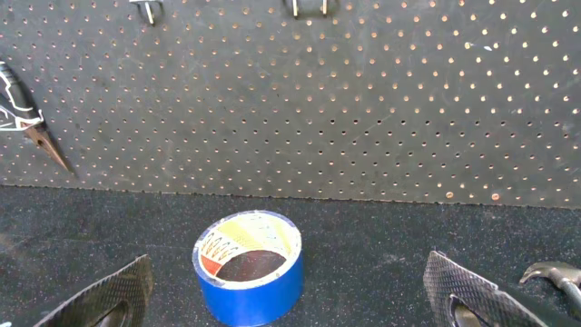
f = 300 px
<question>After rotating the frame by 180°, which direction from the pliers at column 27, row 119, left or right, would you look to find the hammer at column 549, row 273?</question>
<answer>left</answer>
<question>If someone looked at this image through the back of the sheet, on which side of the hammer at column 549, row 273 would they see the pliers at column 27, row 119, right or left?</question>
<answer>right</answer>
<question>Would it be correct to say the hammer at column 549, row 273 sits farther from the lens than the pliers at column 27, row 119?</question>
<answer>no</answer>
<question>If this photo were converted to a disparity image with closer points shown lighter, which would be darker, the pliers at column 27, row 119 or the hammer at column 549, row 273?</question>
<answer>the pliers</answer>
<question>If you swept your eyes down from the top edge of the picture, which of the pliers at column 27, row 119 or the hammer at column 549, row 273 would you come to first?</question>
<answer>the pliers</answer>
